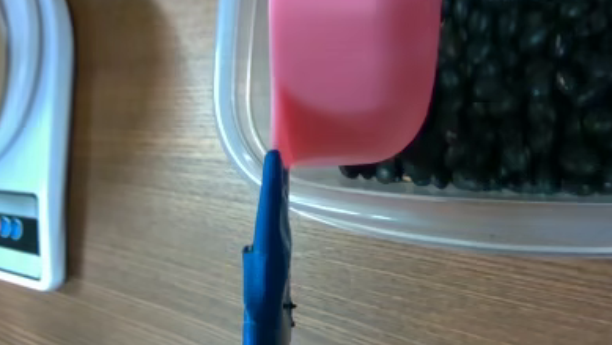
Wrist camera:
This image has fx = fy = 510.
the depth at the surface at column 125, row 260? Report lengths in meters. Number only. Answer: 0.291
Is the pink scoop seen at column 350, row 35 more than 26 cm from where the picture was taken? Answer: No
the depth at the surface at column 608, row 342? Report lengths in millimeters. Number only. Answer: 173
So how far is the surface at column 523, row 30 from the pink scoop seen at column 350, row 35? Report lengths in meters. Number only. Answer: 0.088
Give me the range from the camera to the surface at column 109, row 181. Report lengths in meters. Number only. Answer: 0.303
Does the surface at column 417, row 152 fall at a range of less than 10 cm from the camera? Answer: No
